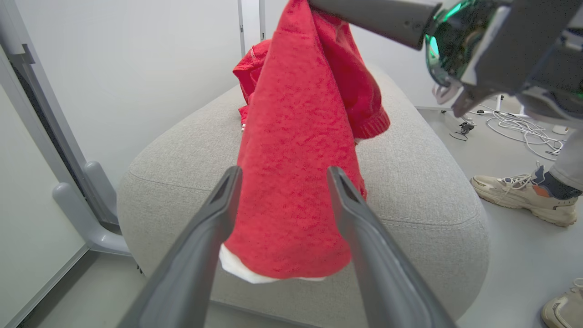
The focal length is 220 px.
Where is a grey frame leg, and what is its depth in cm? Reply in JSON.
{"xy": [86, 213], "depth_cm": 50.1}
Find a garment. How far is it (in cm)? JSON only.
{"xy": [291, 182], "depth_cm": 14.9}
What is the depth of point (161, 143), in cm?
37.3
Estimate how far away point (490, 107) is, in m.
1.503
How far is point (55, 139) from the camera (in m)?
0.437
